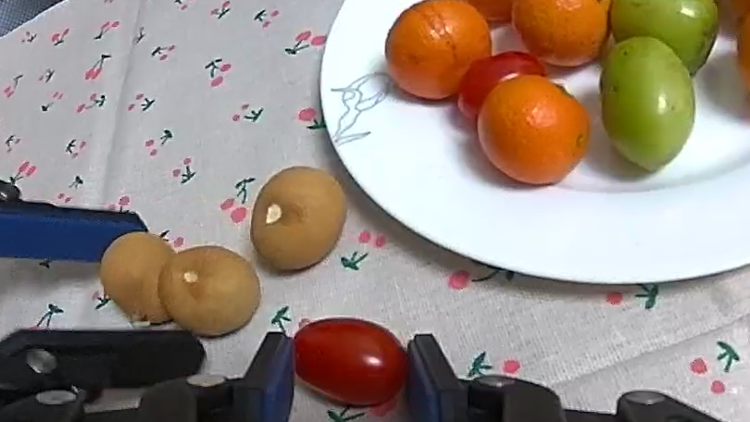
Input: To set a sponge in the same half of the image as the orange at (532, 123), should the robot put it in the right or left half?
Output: right
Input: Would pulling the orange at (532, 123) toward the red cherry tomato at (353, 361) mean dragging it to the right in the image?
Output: no
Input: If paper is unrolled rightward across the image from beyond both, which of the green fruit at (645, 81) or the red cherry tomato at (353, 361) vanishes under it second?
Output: the green fruit
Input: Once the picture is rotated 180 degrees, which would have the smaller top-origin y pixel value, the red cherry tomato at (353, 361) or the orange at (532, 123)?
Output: the red cherry tomato
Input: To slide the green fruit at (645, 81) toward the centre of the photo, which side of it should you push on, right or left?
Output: right
